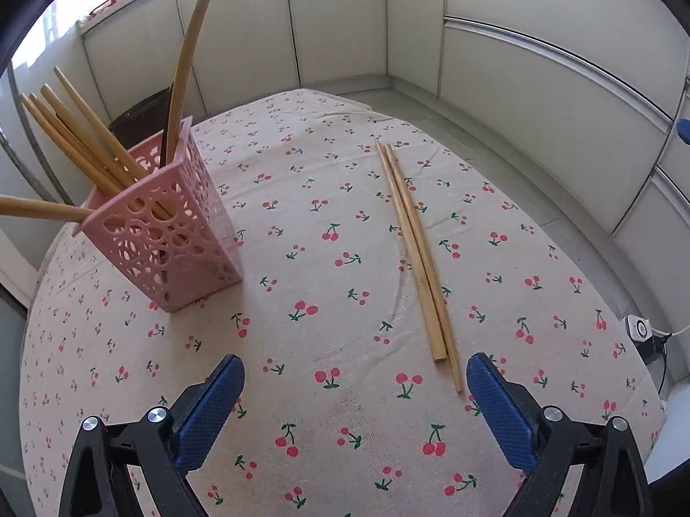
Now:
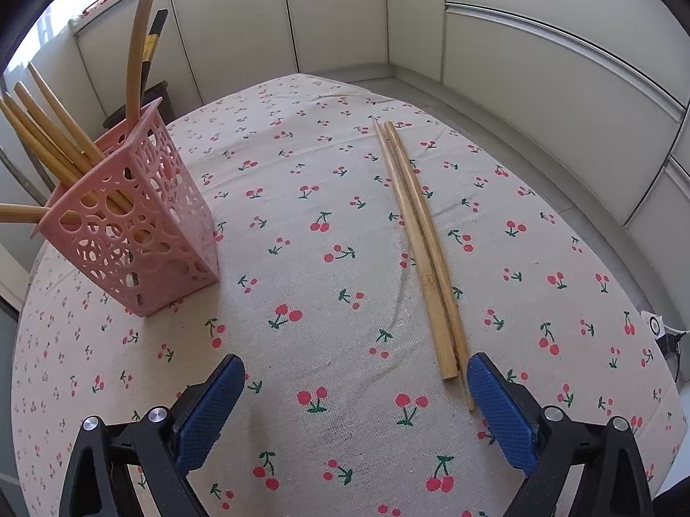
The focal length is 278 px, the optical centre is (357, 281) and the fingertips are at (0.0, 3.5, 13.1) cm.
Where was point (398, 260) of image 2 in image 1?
[397, 265]
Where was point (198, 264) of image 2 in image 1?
[226, 266]
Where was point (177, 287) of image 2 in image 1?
[204, 286]
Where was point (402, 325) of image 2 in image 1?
[401, 318]
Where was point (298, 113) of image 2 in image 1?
[306, 130]
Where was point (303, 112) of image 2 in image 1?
[311, 129]
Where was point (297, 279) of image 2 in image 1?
[312, 280]
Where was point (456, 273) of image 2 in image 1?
[445, 276]
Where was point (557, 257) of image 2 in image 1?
[534, 263]
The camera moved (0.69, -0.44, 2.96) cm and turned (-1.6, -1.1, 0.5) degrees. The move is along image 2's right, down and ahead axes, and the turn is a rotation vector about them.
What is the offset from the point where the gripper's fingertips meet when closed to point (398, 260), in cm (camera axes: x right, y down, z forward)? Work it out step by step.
In image 1: (397, 265)
Lens distortion: small
With the camera's turn undone = (397, 265) rotated by (1.6, 1.1, -0.5) degrees = (402, 257)
Disparity in x = 402 - 398 = 4 px, too small to triangulate
Depth by eye ≈ 15.1 cm
Right of the camera = (x - centre x) × depth / focal length = (398 - 357) × 15.1 / 278 = 2.2 cm
Down from the camera = (y - centre y) × depth / focal length = (260 - 281) × 15.1 / 278 = -1.1 cm
From the fingertips = (right, down, depth) - fingertips = (2.2, -1.1, 15.1) - (0.0, 3.5, 13.1) = (2.2, -4.6, 2.0) cm
Would the fingertips close on that exact spot? no
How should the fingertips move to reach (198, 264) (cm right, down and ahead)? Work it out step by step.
In image 1: (226, 266)
Lens distortion: too large to triangulate
Depth by eye ≈ 13.6 cm
Right of the camera ≈ -8.9 cm
Down from the camera ≈ -0.9 cm
From the fingertips = (right, down, depth) - fingertips = (-8.9, -0.9, 13.6) - (0.0, 3.5, 13.1) = (-8.9, -4.4, 0.5) cm
Would the fingertips close on that exact spot? no
